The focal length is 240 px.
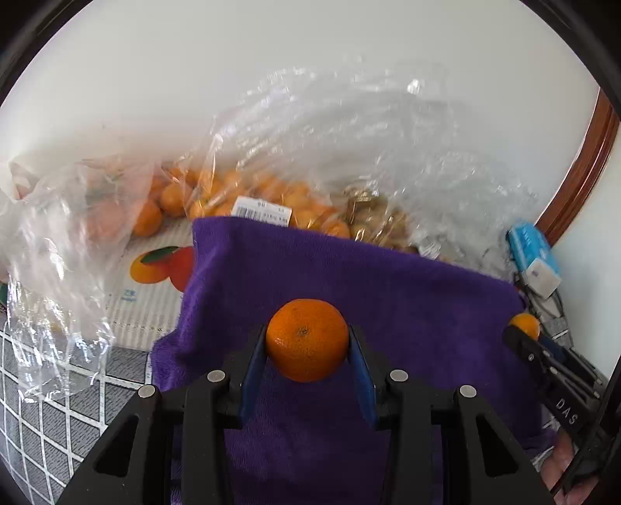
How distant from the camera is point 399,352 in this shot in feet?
0.580

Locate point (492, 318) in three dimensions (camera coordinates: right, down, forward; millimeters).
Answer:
(214, 56, 210)

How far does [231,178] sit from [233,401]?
20.3 centimetres

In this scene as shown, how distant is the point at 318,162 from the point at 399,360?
20.2 cm

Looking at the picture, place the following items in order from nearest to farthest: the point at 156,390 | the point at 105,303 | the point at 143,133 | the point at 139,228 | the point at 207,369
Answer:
the point at 156,390 < the point at 207,369 < the point at 105,303 < the point at 139,228 < the point at 143,133

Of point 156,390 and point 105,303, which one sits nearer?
point 156,390

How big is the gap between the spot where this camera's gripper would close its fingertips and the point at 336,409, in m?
0.065

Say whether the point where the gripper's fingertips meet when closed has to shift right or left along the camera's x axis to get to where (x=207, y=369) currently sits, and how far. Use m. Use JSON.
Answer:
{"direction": "left", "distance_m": 0.061}

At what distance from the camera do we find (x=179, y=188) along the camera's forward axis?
0.714 feet

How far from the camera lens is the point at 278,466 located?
0.367 ft

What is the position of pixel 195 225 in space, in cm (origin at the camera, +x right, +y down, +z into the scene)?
(-9.3, -3.7, 18.2)

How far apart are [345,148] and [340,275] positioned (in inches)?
5.34

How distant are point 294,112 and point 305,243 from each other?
0.424 feet

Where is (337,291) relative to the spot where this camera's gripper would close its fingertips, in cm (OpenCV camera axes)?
(2.6, -1.7, 7.0)

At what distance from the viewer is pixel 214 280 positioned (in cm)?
15.5

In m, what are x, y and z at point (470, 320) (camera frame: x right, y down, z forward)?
(0.174, 0.054, 0.206)

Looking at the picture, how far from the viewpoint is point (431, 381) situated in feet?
0.536

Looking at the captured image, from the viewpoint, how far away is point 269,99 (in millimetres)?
176

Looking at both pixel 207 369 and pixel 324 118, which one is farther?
pixel 324 118

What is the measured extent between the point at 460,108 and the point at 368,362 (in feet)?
1.100

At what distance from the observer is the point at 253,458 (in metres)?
0.112

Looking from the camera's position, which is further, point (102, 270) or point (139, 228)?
point (139, 228)

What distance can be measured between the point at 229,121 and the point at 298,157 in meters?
0.080

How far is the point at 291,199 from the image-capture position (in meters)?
0.217

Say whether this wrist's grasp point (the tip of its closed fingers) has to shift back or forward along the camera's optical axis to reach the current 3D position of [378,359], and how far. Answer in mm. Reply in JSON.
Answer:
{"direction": "back", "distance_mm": 44}

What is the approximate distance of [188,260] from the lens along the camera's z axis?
20.2 cm

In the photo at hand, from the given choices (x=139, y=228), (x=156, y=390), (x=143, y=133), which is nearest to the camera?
(x=156, y=390)
